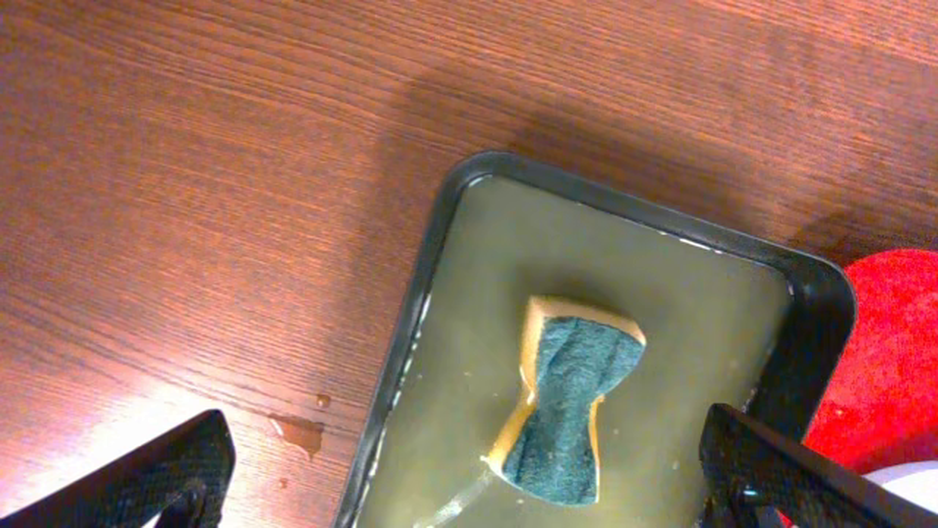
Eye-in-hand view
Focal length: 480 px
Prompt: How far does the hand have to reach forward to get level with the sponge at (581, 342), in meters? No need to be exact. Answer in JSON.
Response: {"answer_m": 0.11}

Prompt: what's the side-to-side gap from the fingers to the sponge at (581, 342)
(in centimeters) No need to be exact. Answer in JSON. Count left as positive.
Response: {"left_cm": -5}

